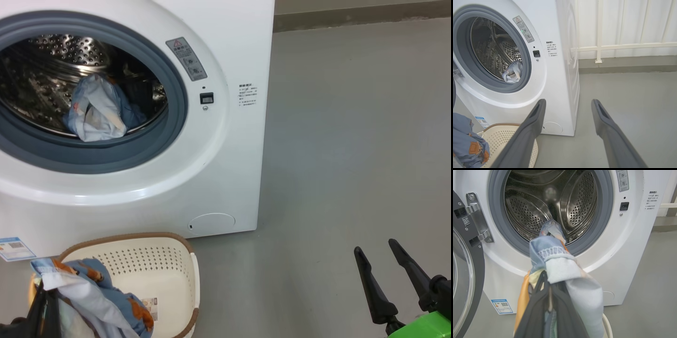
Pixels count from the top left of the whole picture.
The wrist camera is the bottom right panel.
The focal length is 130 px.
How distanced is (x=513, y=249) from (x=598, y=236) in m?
0.263

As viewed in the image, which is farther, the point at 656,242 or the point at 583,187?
the point at 656,242

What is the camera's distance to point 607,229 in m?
0.378

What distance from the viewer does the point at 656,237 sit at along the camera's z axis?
1.095 metres

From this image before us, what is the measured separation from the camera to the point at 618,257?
0.417m

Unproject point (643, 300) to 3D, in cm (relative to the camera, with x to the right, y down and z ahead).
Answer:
(36.5, 21.6, 61.4)

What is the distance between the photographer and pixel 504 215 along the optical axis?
341 mm

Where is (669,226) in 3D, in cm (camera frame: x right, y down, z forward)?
(93.6, -24.6, 116.7)

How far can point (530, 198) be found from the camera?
0.614m

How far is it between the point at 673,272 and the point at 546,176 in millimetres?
868

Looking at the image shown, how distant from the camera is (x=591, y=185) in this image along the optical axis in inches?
24.32

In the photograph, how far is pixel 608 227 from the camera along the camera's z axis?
1.230 ft

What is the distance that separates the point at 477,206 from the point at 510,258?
0.176 meters

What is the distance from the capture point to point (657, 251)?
3.038 feet

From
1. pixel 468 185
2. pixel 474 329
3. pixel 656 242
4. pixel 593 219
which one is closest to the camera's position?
pixel 468 185

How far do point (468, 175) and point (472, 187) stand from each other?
0.027m

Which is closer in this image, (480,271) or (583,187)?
(480,271)
